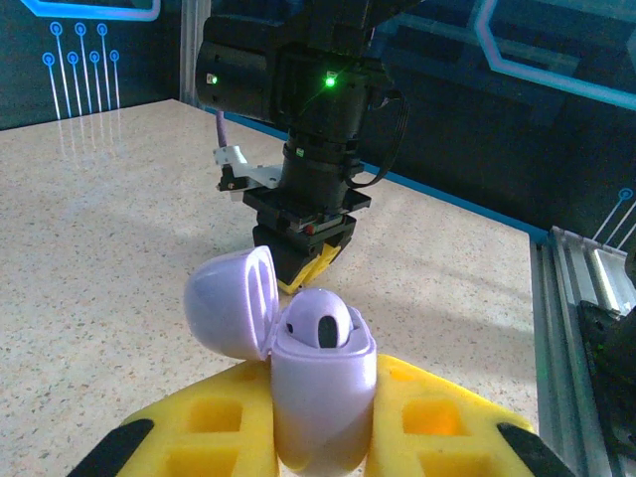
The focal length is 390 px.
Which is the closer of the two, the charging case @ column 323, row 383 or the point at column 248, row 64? It looks like the charging case @ column 323, row 383 is nearer.
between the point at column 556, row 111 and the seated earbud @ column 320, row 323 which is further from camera I think the point at column 556, row 111.
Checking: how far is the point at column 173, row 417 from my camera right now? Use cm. It's 6.3 cm away.
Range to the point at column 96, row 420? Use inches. Around 9.3 in.
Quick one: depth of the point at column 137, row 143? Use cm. Around 57.2 cm.
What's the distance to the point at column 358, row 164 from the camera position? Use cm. It's 30.4 cm away.
